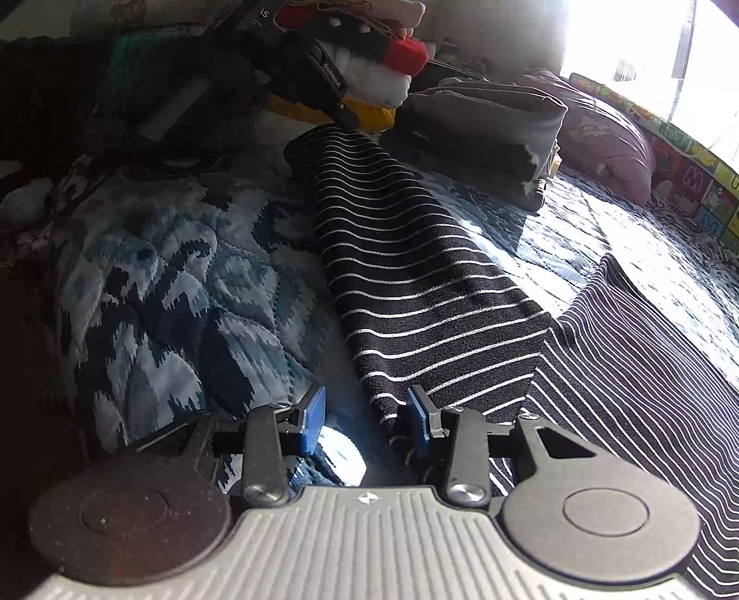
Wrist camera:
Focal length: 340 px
If I'm looking through this camera, how far away is point x=221, y=287?
=> 20 cm
how about point x=213, y=44, is it farther than 8 cm from the camera
Write 1 for yes and 0 for no.
=> 1
What's the distance from my viewpoint to point x=202, y=291?
=> 19 cm
